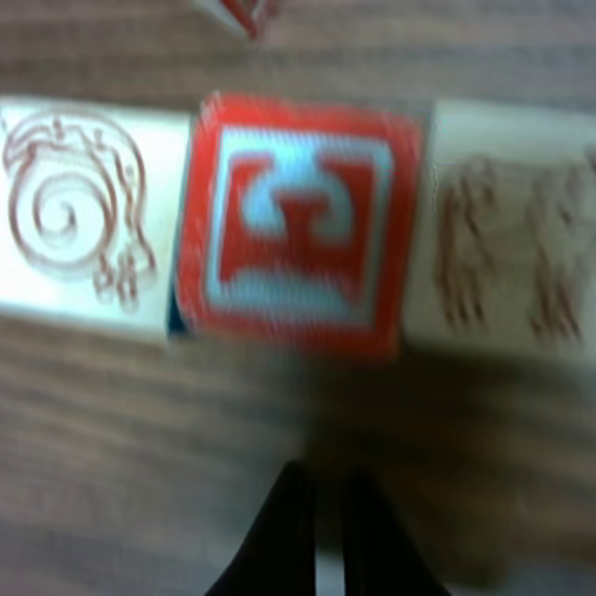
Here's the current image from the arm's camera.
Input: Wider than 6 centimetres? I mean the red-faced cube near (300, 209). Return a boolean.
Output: false
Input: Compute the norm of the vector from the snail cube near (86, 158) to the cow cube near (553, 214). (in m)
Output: About 0.061 metres, straight-line.
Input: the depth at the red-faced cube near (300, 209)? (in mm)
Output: Depth: 68 millimetres.
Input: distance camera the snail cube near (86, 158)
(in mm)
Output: That's 72 millimetres.
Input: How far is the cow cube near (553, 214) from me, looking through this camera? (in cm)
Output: 6.3 centimetres.
